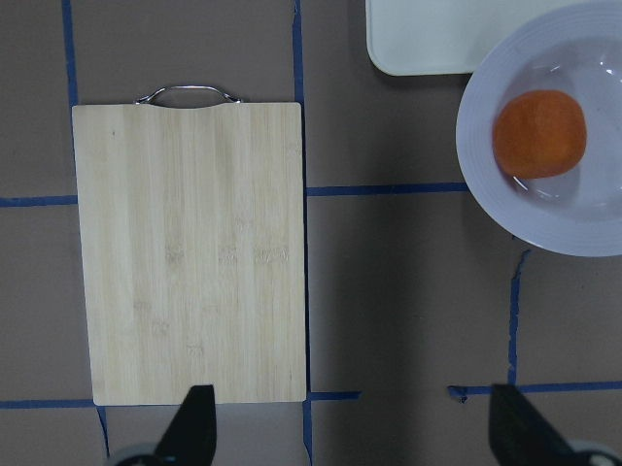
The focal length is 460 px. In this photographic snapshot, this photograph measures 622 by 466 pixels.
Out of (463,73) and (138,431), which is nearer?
(463,73)

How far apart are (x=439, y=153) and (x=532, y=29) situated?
0.140 metres

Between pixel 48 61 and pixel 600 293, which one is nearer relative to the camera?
pixel 48 61

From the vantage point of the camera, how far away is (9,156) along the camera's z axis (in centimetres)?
47.5

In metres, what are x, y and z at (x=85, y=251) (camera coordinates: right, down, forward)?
(-0.247, 0.021, 0.481)

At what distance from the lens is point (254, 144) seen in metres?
0.468

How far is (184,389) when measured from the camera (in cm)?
49.9

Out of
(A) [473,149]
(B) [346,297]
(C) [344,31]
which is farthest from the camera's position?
(B) [346,297]

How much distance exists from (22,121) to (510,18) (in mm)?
515

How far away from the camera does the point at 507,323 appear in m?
0.502

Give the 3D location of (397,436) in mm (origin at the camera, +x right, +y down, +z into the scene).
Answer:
(91, 236, 523)

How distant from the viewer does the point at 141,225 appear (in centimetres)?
47.7

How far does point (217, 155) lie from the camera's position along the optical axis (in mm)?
469

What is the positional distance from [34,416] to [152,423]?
0.134 meters

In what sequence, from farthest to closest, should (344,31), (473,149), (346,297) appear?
(346,297) > (344,31) > (473,149)

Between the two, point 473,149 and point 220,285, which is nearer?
point 473,149

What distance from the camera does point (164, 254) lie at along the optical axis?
0.480 meters

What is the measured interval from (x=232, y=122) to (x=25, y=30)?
0.227 m

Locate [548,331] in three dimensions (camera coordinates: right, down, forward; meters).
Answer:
(0.255, 0.111, 0.504)

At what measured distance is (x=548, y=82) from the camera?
0.454 meters

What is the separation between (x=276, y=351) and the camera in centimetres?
49.7

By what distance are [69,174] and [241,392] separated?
0.298 m

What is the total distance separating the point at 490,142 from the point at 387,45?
0.143 metres
